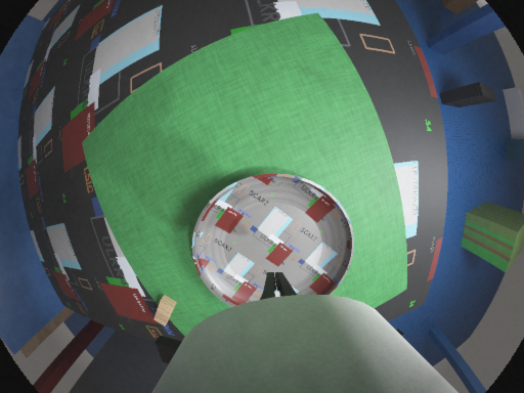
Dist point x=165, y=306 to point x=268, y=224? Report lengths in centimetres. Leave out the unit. 21.4
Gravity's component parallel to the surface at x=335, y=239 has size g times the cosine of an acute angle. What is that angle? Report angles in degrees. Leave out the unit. 68
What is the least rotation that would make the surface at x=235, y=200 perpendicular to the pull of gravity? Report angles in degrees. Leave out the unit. 22
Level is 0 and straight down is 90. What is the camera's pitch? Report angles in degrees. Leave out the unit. 79
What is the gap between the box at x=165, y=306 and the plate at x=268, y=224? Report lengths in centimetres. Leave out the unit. 9.3
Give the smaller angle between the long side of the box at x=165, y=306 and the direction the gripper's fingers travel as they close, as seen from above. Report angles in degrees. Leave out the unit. 60
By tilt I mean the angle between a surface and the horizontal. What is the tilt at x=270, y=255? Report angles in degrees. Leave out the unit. 0
